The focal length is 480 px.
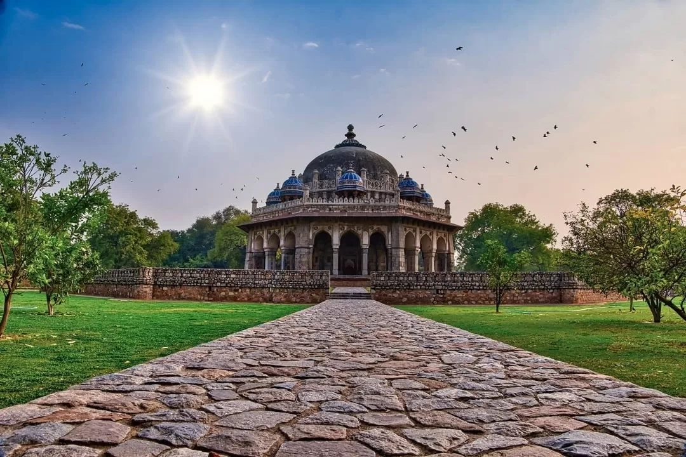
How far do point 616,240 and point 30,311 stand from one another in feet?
40.4

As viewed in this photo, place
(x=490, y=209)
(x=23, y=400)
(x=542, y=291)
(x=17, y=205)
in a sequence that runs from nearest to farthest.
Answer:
(x=23, y=400)
(x=17, y=205)
(x=542, y=291)
(x=490, y=209)

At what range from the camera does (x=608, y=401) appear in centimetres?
282

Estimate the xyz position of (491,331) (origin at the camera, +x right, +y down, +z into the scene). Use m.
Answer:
(2.46, 1.69, 7.92)

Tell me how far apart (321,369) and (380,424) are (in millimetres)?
1487

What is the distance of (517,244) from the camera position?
4275cm

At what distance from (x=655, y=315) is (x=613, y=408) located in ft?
29.6

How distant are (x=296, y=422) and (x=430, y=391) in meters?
1.06

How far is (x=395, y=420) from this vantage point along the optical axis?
7.87 ft

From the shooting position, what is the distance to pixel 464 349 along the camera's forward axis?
497 cm

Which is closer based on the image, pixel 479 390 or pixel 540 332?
pixel 479 390

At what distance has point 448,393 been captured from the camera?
9.78 feet

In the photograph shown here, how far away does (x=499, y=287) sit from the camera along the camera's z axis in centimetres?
1535

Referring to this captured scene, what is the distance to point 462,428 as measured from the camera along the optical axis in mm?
2281

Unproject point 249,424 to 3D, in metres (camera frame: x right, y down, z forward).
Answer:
(-0.45, 0.93, 2.29)

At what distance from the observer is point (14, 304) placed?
1302 centimetres

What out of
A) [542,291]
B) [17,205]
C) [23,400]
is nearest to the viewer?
[23,400]

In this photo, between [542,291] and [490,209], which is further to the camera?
[490,209]

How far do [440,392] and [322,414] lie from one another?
0.89 meters

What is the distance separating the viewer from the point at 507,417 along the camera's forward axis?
245 centimetres

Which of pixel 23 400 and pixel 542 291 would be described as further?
pixel 542 291

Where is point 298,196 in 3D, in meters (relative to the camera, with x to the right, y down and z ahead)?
(-2.94, -2.14, 31.98)

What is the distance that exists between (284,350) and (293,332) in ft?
5.63
